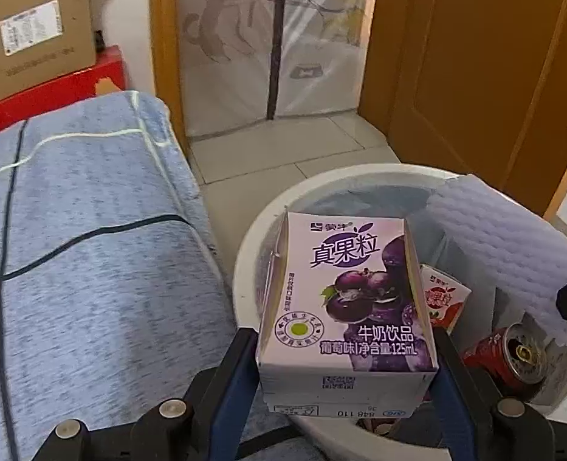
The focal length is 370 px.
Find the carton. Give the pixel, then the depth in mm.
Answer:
(346, 299), 114 mm

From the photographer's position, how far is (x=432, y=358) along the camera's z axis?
0.095 meters

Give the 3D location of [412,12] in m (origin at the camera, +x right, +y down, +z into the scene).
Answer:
(0.396, -0.722, 1.022)

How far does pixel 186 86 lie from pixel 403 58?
2.470 feet

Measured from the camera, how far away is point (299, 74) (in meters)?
1.362

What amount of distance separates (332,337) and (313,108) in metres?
1.494

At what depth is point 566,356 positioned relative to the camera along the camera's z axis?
0.599 ft

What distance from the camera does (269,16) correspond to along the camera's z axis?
1.150m

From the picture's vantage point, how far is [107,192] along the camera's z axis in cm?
27.0

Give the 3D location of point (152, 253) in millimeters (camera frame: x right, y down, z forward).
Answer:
(-84, 14, 227)

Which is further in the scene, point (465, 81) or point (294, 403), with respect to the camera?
point (465, 81)

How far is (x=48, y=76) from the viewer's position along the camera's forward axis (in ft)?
2.007

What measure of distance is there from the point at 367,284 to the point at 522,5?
807mm

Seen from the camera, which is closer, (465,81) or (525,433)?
(525,433)

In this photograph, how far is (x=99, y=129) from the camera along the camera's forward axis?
0.355 metres

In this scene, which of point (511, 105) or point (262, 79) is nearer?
point (511, 105)

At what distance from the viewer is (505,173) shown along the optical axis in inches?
28.72

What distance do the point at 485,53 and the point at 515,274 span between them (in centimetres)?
80.1
